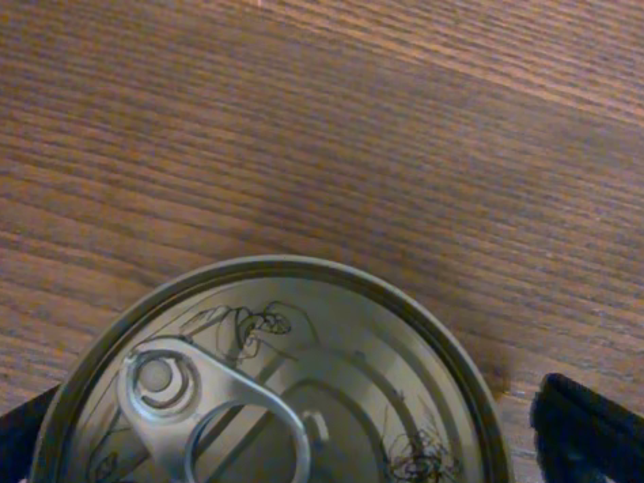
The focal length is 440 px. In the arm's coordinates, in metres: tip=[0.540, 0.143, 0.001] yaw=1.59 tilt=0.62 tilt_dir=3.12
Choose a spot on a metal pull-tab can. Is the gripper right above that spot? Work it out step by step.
Metal pull-tab can: pixel (300, 395)
Going straight down, the gripper lands at: (325, 401)
Offset right in the picture ~ -0.005 m
Offset up in the picture ~ 0.005 m
Picture right, in the arm's axes = (cos(yaw), sin(yaw)) = (cos(1.59), sin(1.59)) = (-0.019, 1.000)
Picture up, in the arm's axes = (-sin(yaw), cos(yaw)) = (-1.000, -0.019)
Move = offset right * picture right + offset up * picture up = -0.005 * (-0.019, 1.000) + 0.005 * (-1.000, -0.019) = (-0.005, -0.005) m
Goal = tip + move = (0.540, 0.143) + (-0.005, -0.005) = (0.535, 0.138) m
Distance to move = sqrt((-0.005)**2 + (-0.005)**2) = 0.007 m
Lined up (within 0.02 m)? 0.007 < 0.02, so yes
